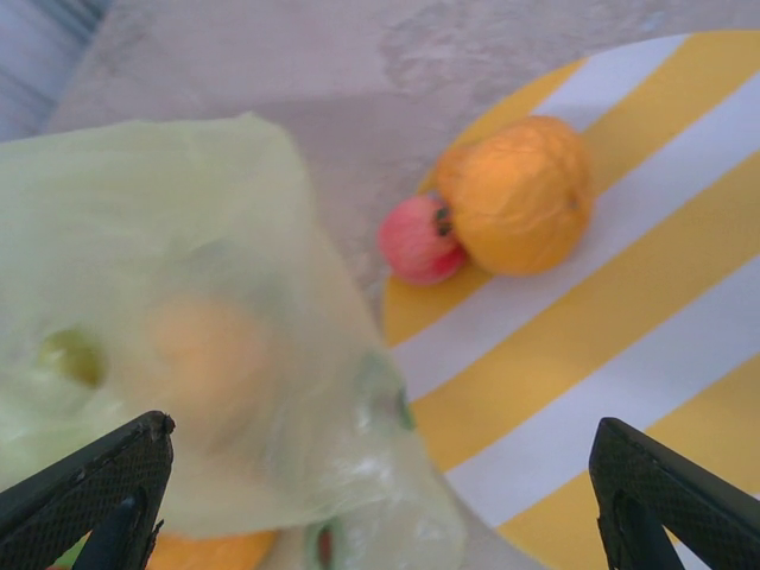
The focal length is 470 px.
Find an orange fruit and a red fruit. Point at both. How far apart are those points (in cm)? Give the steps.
Orange fruit: at (518, 192), depth ≈ 18.7 cm
Red fruit: at (420, 248), depth ≈ 22.2 cm
Difference in the image plane ≈ 4.1 cm
Depth difference = 22.2 - 18.7 = 3.5 cm
Total distance = sqrt(difference in the image plane^2 + depth difference^2) = sqrt(4.1^2 + 3.5^2) = 5.4 cm
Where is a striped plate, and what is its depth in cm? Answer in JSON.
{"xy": [639, 333], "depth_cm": 19.7}
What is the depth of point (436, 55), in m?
0.316
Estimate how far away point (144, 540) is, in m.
0.081
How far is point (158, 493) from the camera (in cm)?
8.4
